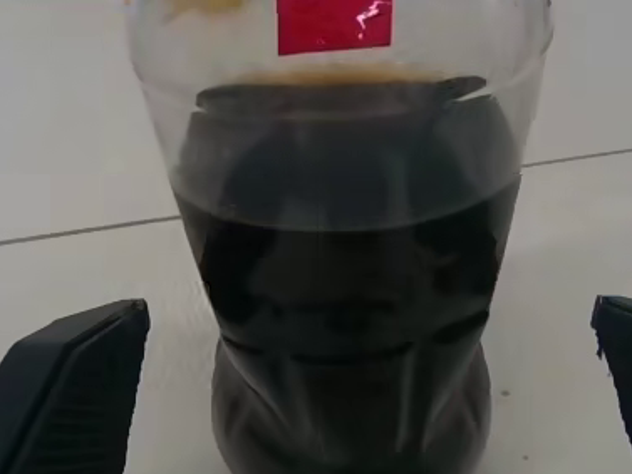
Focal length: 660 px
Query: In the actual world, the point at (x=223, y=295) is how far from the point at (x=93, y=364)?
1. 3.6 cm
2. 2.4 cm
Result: 2. 2.4 cm
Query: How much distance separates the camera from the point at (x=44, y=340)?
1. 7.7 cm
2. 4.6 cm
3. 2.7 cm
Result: 1. 7.7 cm
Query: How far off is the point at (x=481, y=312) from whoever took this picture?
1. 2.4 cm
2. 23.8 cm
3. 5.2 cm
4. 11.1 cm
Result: 4. 11.1 cm
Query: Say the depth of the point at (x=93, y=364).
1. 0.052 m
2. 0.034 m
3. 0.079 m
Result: 3. 0.079 m
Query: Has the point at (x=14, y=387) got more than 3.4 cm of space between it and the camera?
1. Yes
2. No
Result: 1. Yes
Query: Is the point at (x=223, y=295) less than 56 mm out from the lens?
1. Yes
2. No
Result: 2. No
